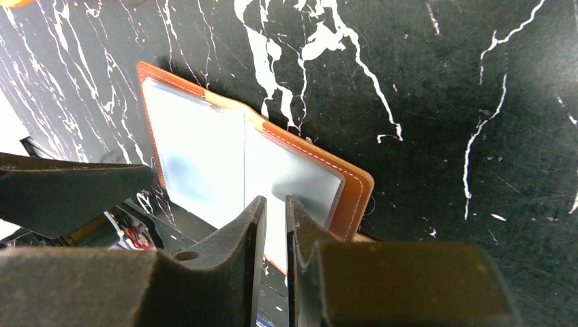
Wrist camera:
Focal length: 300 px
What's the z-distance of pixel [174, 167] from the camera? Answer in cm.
It's about 20.6 cm away.

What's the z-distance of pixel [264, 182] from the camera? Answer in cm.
It's about 16.0 cm away.

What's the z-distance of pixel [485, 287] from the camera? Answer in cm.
It's about 3.1 cm away.

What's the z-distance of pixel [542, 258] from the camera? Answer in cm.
It's about 10.2 cm away.

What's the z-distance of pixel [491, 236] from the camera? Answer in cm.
It's about 10.9 cm away.

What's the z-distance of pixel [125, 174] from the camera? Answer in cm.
It's about 18.6 cm away.

